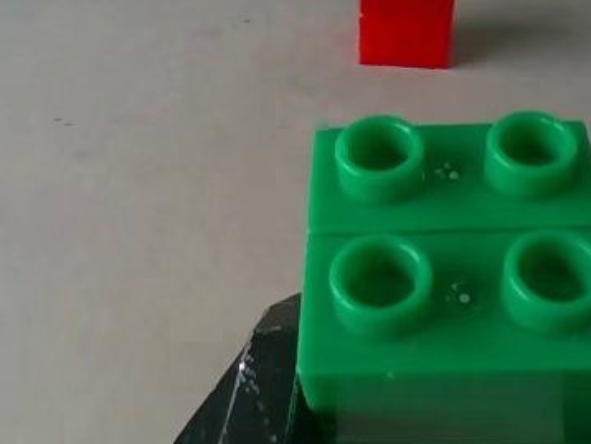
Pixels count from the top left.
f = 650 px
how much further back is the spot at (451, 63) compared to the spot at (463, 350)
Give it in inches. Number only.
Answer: 6.5
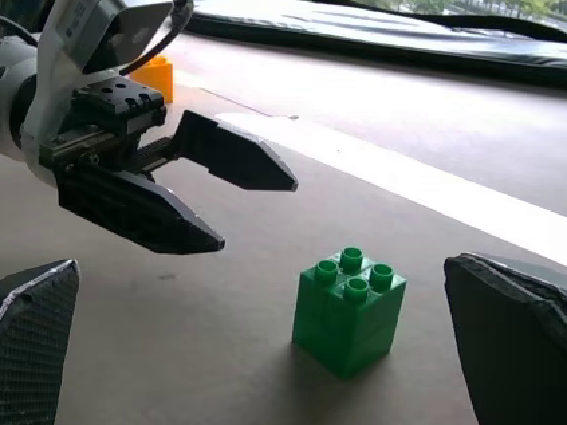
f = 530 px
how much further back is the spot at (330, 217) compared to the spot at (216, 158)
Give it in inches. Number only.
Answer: 2.3
